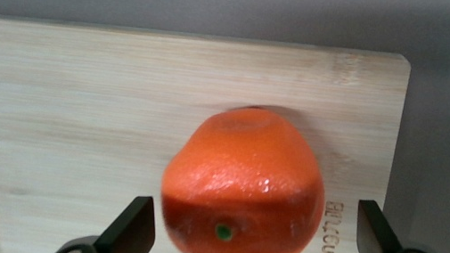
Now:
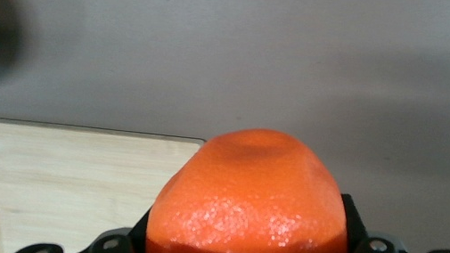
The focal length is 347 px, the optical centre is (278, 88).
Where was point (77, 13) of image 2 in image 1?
out of view
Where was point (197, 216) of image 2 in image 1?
moved
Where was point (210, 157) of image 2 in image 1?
moved
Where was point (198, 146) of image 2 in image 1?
[401, 67]
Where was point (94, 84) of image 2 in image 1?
out of view
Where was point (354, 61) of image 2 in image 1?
out of view
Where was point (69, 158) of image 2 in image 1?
[115, 92]
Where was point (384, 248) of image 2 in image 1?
on the gripper
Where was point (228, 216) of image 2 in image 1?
moved
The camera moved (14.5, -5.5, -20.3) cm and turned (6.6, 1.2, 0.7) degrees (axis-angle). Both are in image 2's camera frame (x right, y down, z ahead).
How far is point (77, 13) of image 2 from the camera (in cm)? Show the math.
In image 1: out of view, so can't triangulate
Depth by eye: about 37.5 cm
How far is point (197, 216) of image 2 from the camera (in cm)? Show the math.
In image 1: it moved, so can't triangulate
Depth by eye: about 10.7 cm
